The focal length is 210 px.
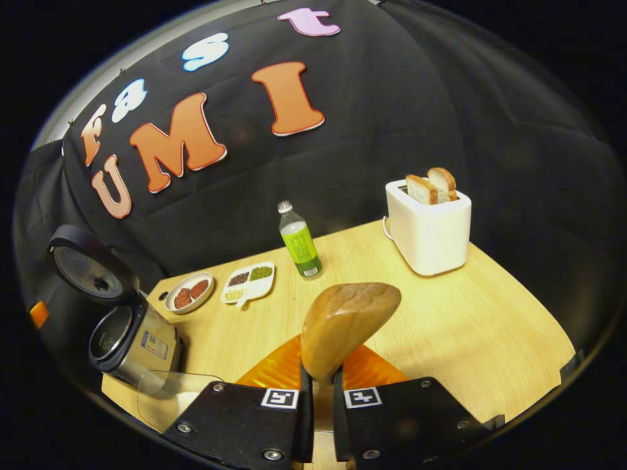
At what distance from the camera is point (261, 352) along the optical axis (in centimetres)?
32.2

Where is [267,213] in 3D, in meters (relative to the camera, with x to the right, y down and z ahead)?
(-0.158, -0.083, 0.701)

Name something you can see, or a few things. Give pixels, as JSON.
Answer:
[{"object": "bench", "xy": [486, 339]}]

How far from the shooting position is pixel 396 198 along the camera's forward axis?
15.90 inches

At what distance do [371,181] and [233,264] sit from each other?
0.592 metres

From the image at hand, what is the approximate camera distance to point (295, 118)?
0.547 metres

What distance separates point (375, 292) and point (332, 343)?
32 mm

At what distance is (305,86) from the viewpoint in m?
0.490

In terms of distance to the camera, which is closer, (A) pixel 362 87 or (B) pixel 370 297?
(B) pixel 370 297

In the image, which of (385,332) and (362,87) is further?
(362,87)

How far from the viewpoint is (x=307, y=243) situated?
0.461m

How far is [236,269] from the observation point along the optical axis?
0.673 meters

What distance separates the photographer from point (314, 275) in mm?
489

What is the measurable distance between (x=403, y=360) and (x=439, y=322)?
0.095 meters

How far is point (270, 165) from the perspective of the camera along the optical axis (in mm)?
620

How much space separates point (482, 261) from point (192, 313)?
76.5 cm

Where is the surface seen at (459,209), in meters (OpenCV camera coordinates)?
(0.246, -0.051, 0.288)

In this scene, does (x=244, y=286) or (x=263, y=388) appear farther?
(x=244, y=286)
